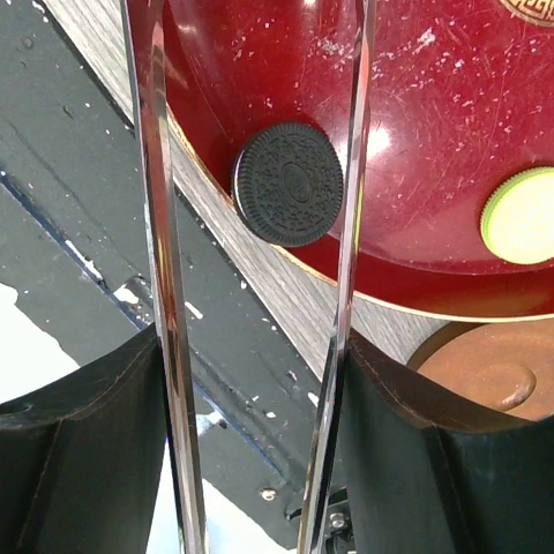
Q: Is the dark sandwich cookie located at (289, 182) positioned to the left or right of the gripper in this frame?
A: Right
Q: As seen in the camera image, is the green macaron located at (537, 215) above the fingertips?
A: Yes
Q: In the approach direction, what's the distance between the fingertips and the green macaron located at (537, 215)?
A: 0.061 m
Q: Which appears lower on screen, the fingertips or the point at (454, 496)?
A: The point at (454, 496)
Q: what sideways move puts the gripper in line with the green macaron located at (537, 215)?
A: 0.120 m to the right
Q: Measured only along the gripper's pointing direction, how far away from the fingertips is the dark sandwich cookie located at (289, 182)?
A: 0.051 m
